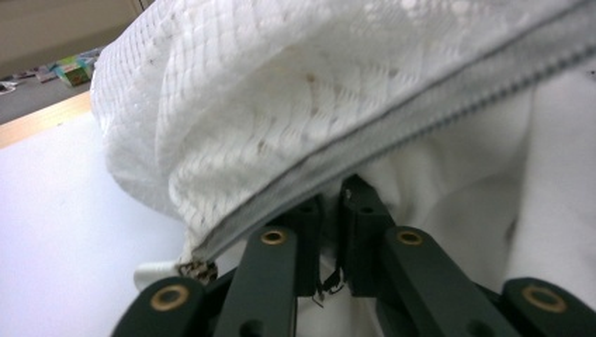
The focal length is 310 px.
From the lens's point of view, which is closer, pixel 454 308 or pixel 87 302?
pixel 454 308

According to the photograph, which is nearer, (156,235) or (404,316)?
(404,316)

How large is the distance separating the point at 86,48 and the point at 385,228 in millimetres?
1479

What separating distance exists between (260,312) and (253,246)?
0.019 metres

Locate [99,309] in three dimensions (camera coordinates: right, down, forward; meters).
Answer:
(-0.112, 0.081, 0.171)

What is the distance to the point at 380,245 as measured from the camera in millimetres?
73

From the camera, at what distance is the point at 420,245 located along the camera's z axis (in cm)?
6.7

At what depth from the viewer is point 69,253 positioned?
198 mm

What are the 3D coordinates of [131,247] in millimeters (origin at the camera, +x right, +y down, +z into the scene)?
(-108, 52, 198)

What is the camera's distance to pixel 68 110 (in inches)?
13.11

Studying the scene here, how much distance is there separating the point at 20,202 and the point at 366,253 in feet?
0.911

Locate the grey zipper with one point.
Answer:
(422, 120)

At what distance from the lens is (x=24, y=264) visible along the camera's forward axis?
193 mm

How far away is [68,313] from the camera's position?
170 millimetres

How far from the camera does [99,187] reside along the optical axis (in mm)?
239

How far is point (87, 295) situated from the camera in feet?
0.581

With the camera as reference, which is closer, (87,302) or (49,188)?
(87,302)

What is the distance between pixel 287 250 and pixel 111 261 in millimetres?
176
